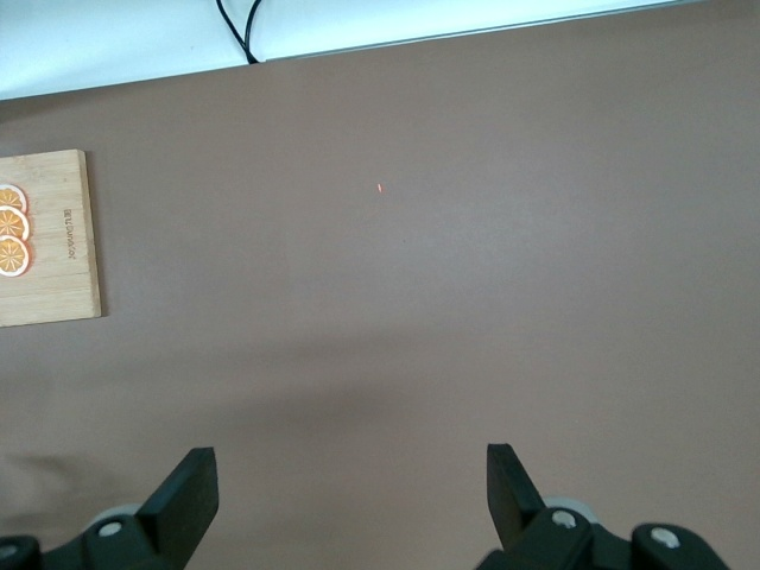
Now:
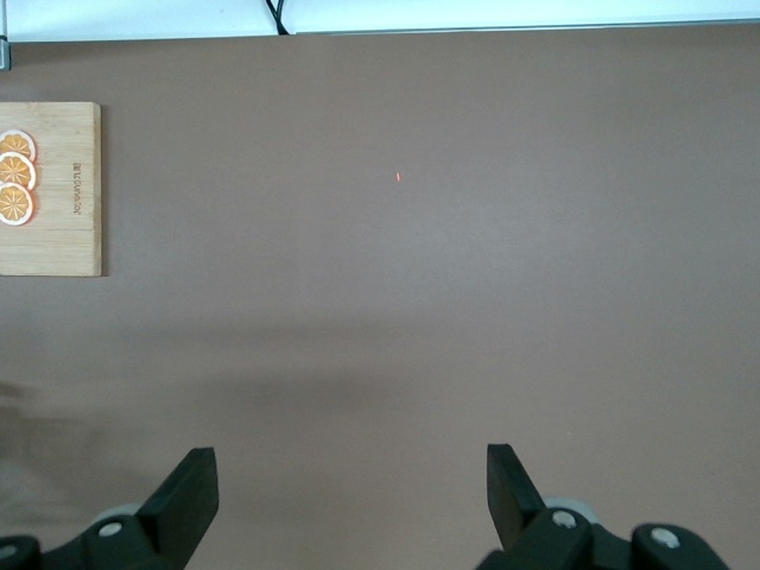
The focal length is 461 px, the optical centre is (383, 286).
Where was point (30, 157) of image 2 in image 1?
[21, 209]
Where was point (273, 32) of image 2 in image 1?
[243, 62]
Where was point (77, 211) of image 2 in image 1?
[72, 256]
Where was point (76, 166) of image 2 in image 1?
[67, 213]
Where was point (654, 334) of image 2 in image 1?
[649, 313]
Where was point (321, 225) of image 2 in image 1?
[309, 242]
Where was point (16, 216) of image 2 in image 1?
[13, 267]
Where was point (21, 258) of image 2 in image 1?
[23, 307]
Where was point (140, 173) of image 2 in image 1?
[129, 213]
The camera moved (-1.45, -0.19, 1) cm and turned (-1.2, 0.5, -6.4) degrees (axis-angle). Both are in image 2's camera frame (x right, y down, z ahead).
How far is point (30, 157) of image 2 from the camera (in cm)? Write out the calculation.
In image 1: (21, 209)
Lens distortion: small
With the camera's turn undone = (21, 209) rotated by (1.2, -0.5, 6.4) degrees = (24, 158)
Parallax in x = 24 − 30 = -6 px, too small to triangulate
Depth ≈ 62.0 cm
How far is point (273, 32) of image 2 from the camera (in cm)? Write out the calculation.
In image 1: (243, 62)
Lens distortion: small
With the camera's turn undone = (243, 62) rotated by (1.2, -0.5, 6.4) degrees = (264, 35)
Parallax in x = 264 − 273 = -9 px, too small to triangulate
Depth ≈ 61.8 cm
